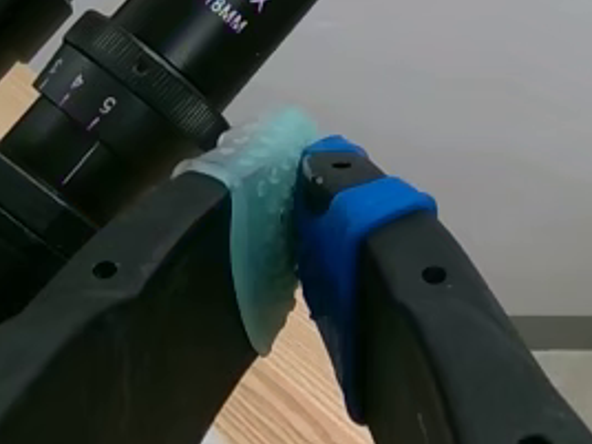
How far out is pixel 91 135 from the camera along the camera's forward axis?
16.0 cm

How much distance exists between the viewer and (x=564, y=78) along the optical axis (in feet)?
3.677

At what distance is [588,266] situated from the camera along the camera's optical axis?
53.80 inches

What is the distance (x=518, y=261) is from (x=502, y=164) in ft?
0.680

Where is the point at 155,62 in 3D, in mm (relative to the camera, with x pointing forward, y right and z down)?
(161, -26, -29)

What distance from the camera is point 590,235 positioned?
1.319 metres

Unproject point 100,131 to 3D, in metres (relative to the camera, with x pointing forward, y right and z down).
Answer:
(0.160, -0.035, -0.017)

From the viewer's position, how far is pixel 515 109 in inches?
45.61

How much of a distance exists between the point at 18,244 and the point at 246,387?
397mm

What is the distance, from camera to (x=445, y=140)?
1.199m

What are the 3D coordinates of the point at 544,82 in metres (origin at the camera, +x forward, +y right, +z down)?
(1.127, 0.333, -0.187)

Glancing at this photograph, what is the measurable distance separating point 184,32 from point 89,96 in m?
0.021

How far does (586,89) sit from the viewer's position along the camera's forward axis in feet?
3.720

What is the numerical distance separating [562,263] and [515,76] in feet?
1.254

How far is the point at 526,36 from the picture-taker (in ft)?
3.535

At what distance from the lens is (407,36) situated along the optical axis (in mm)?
1082
